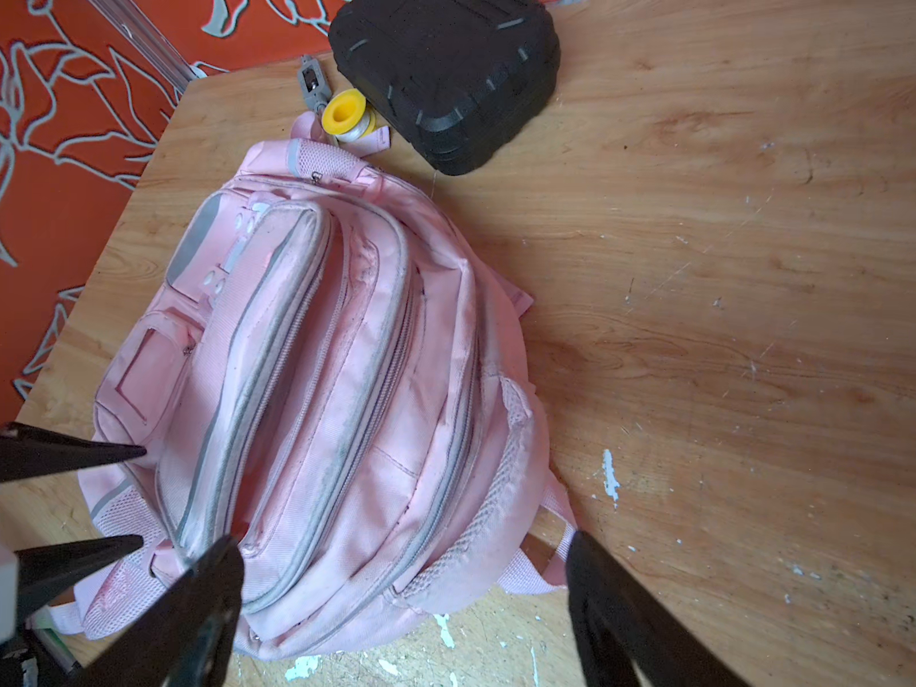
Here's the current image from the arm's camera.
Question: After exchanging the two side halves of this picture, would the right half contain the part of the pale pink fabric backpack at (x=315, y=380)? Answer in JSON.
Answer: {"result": "yes"}

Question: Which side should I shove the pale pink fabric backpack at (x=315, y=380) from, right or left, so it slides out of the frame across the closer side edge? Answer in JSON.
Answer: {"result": "right"}

